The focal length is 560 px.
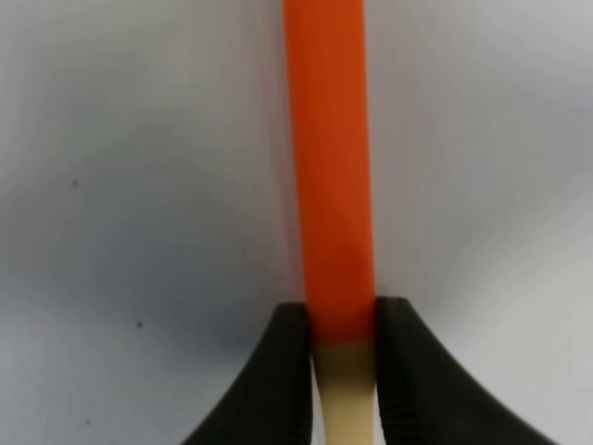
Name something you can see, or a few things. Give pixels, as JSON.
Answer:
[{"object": "spatula", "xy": [326, 167]}]

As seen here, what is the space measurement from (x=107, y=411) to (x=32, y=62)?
0.240ft

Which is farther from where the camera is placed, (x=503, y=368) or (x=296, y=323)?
(x=503, y=368)

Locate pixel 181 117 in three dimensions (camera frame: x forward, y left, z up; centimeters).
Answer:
(11.4, 2.3, 2.2)

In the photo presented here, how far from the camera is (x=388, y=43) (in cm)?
11.3

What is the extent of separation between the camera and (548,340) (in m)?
0.129

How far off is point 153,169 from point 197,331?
0.036 meters

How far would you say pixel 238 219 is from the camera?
0.118 metres

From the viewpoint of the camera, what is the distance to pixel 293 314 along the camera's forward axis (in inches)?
4.24

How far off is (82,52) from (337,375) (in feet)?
0.267

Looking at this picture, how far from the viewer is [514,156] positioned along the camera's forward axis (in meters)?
0.121

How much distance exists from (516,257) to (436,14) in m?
0.055

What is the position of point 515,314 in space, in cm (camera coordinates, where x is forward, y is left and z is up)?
(12.7, -5.0, -2.0)

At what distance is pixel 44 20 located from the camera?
0.108 m

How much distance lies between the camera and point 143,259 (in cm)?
11.7

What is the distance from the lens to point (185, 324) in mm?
121
